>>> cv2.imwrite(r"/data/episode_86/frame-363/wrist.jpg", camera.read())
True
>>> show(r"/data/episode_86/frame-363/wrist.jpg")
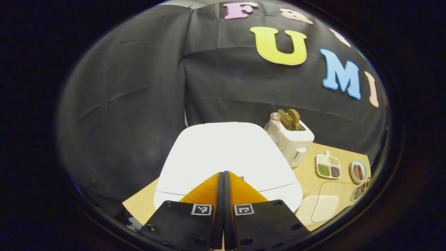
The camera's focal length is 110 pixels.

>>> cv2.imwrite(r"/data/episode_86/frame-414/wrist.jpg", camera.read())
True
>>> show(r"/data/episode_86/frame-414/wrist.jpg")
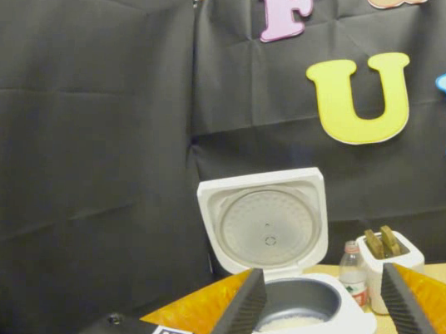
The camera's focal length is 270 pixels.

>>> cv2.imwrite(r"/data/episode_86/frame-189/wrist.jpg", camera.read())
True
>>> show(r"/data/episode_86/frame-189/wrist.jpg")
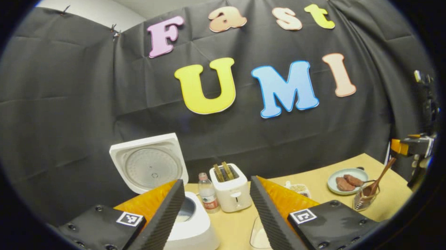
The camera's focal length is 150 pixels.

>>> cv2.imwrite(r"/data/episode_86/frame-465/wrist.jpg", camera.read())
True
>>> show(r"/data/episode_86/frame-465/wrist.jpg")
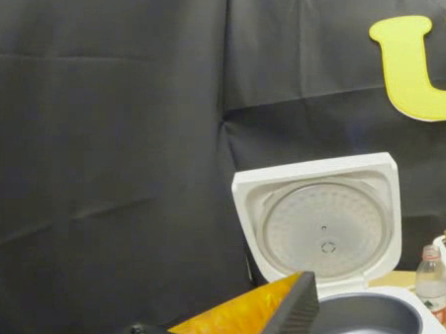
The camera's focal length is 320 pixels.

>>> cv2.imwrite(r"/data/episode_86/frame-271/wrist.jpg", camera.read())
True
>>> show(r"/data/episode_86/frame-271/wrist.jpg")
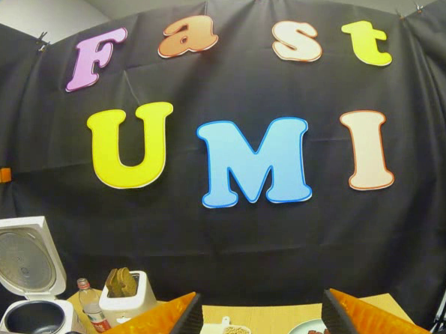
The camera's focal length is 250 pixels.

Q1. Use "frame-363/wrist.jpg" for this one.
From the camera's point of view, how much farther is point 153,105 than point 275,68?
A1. 3.8 inches.

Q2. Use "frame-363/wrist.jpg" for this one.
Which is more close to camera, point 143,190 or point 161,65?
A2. Point 143,190.

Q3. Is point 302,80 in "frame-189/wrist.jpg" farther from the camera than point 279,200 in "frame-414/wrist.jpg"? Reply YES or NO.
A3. YES.

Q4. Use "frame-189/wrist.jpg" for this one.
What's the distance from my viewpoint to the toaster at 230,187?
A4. 20.7 inches.

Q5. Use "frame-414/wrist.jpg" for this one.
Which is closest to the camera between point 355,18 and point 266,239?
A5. Point 266,239.

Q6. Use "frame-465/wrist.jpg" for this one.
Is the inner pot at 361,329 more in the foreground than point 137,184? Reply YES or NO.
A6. YES.

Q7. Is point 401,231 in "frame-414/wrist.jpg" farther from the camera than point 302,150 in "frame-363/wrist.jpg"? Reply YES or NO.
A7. YES.

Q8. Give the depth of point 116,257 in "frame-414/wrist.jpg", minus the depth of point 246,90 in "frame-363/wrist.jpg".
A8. 6.4 inches.

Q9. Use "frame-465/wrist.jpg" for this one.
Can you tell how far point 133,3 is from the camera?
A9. 32.4 inches.

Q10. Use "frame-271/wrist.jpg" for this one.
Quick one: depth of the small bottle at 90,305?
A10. 16.8 inches.

